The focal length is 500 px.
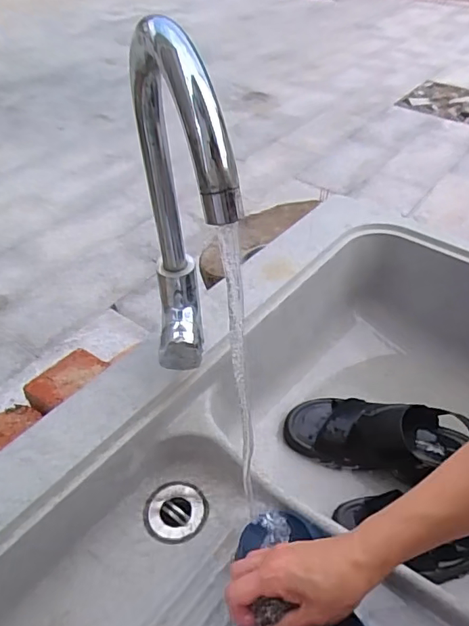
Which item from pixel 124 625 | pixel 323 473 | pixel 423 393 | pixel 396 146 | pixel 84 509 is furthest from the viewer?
pixel 396 146

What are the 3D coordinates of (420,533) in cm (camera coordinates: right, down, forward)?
(13.6, 16.1, 36.6)

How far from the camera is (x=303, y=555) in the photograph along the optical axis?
38.8 centimetres

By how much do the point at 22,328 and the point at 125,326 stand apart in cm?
31.9

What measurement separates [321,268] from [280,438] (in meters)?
0.237

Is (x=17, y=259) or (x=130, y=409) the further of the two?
(x=17, y=259)

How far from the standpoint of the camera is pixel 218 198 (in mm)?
270

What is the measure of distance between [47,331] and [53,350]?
0.241 feet

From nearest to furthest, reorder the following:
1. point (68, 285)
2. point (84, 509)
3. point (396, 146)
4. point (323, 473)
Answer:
point (84, 509) → point (323, 473) → point (68, 285) → point (396, 146)

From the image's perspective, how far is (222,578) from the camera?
468mm

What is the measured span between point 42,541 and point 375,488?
390mm

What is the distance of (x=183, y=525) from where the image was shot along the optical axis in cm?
51.2

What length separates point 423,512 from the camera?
0.367m

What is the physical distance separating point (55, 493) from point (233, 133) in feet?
7.463

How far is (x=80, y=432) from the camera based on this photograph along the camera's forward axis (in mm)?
492

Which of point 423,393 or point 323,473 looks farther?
point 423,393

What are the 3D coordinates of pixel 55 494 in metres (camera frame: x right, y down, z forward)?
(-0.160, 0.162, 0.453)

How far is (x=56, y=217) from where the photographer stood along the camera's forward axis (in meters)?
2.009

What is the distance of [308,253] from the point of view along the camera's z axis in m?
0.693

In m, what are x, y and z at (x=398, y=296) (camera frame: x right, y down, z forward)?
(0.254, -0.025, 0.773)

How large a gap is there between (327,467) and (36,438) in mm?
364

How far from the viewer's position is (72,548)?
490 millimetres

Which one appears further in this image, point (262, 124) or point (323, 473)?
point (262, 124)
